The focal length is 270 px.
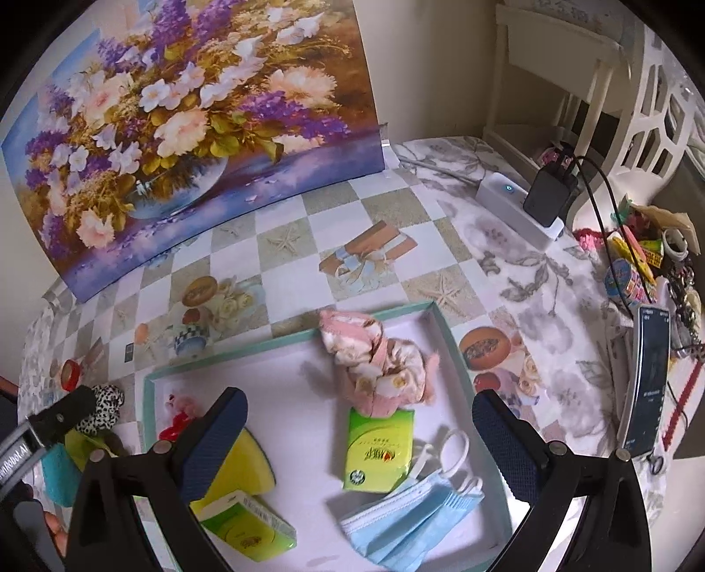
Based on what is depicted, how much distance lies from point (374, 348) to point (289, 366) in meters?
0.08

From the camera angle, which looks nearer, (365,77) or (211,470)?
(211,470)

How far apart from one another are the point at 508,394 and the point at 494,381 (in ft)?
0.06

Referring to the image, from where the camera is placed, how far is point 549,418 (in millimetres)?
185

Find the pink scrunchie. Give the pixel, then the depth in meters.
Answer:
[378,361], 0.195 meters

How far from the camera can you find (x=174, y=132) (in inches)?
8.67

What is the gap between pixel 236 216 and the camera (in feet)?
1.08

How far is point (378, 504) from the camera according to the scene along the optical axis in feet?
0.51

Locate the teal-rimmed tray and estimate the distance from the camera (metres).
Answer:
(445, 328), 0.209 metres

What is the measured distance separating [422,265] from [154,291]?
13.50 inches

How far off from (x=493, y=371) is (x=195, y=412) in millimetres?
269

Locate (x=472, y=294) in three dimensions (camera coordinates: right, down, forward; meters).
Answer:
(0.112, -0.015, 0.248)

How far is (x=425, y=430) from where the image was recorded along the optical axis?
0.646ft

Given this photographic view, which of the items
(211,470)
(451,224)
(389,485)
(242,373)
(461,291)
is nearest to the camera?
(211,470)

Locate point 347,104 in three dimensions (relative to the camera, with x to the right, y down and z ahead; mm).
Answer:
(-11, -254, 264)

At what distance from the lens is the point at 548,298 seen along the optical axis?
9.33 inches

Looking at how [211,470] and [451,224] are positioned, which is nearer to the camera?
[211,470]

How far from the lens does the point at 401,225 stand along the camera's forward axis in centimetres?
29.0

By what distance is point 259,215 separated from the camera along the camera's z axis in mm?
325
